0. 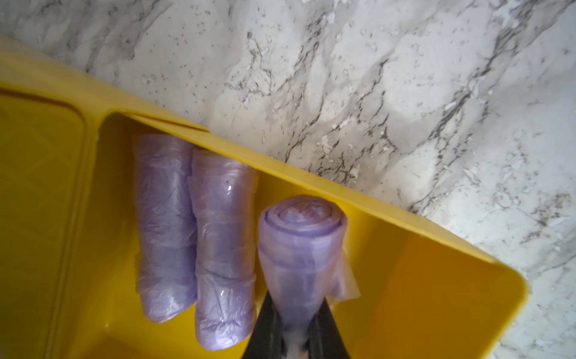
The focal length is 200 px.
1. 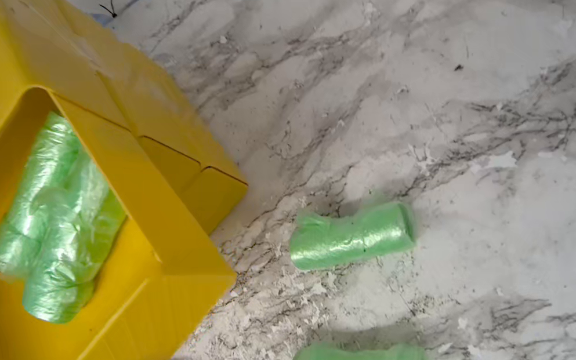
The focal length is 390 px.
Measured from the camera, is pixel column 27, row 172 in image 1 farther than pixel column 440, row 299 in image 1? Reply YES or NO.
NO
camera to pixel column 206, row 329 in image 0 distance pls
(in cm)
11.7
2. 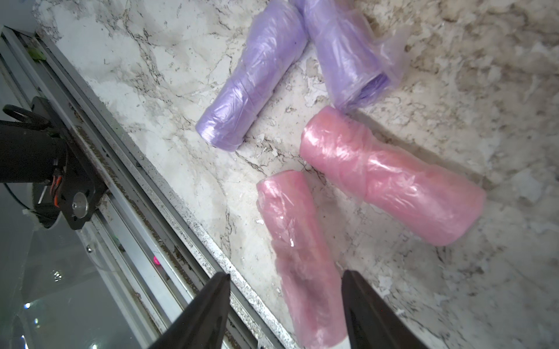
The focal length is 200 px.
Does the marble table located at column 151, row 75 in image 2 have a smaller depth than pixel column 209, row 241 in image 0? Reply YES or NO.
NO
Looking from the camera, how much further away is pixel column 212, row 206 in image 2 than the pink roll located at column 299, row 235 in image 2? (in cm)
6.5
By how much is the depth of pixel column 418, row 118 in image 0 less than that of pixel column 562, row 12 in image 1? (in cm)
18.8
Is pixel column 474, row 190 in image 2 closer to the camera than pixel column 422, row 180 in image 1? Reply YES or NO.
YES
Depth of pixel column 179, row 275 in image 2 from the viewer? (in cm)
19.7
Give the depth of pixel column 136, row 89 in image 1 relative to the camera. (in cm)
34.5
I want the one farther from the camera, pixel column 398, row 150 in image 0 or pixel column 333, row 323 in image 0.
pixel column 398, row 150 in image 0
